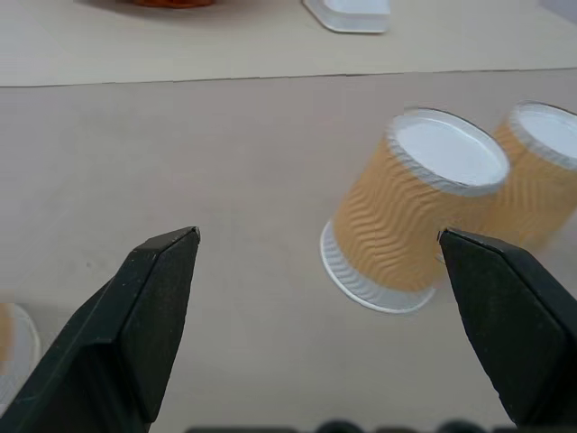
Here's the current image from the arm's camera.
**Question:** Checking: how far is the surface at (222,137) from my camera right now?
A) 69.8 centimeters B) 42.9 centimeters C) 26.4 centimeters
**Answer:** C

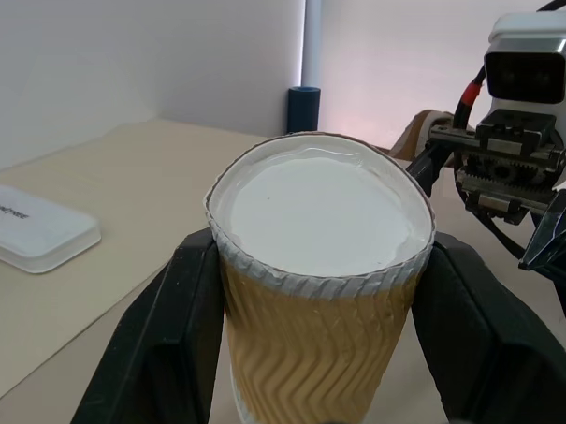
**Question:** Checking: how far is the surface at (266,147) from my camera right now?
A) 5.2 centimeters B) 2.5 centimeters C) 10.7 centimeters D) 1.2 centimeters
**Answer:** C

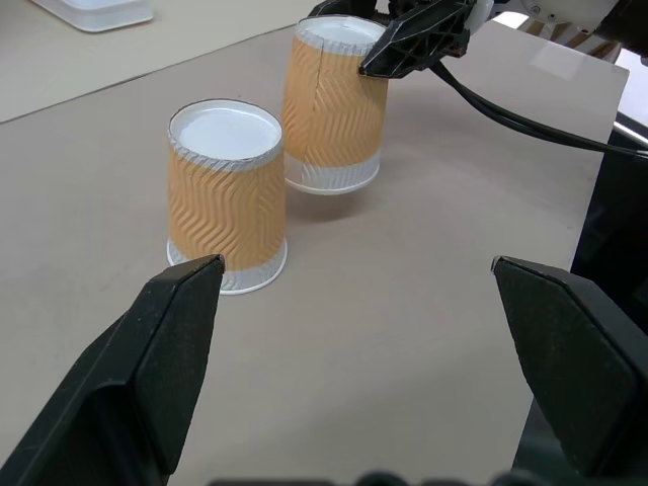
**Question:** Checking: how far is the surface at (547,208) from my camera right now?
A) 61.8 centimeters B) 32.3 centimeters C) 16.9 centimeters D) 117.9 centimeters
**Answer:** B

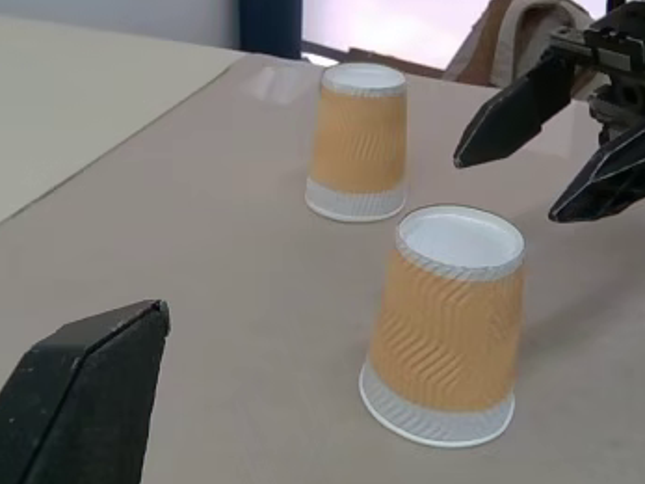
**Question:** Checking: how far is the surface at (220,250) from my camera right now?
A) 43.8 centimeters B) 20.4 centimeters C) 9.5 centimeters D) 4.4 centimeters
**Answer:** A

